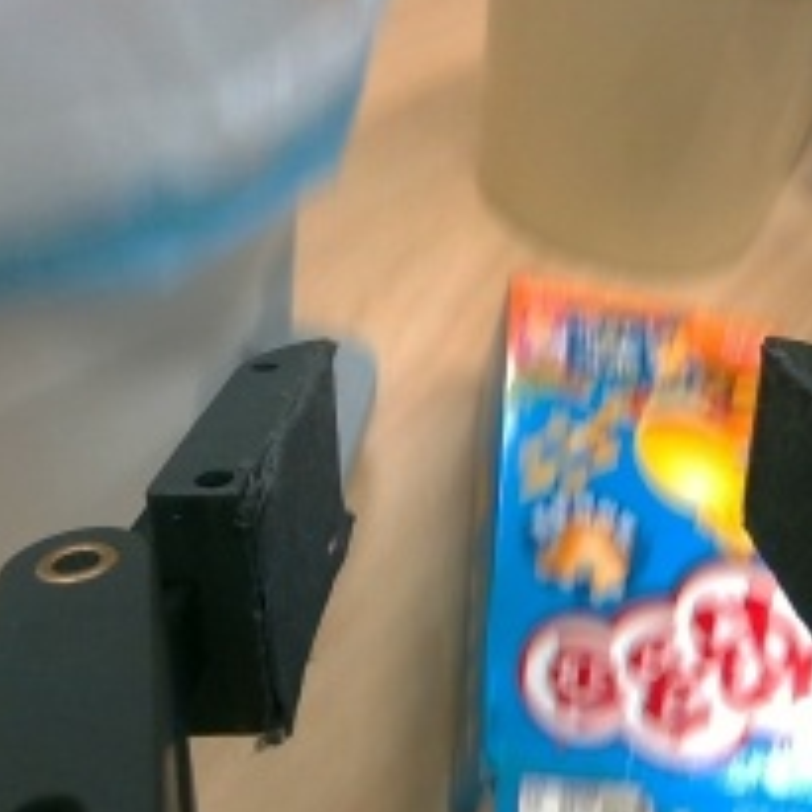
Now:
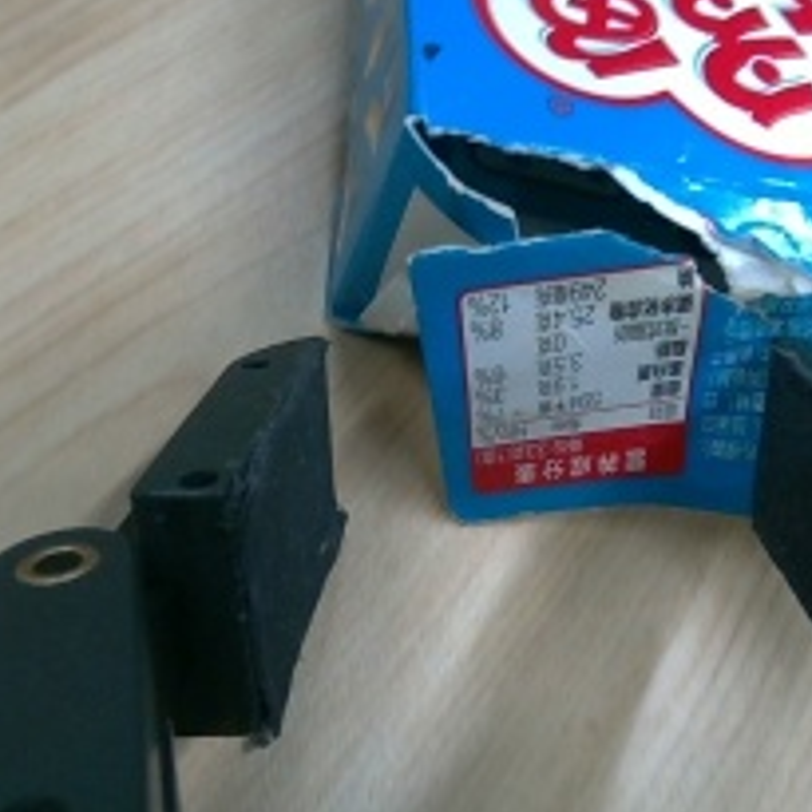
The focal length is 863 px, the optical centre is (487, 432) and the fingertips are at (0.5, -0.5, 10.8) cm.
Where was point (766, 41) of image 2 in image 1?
[686, 668]
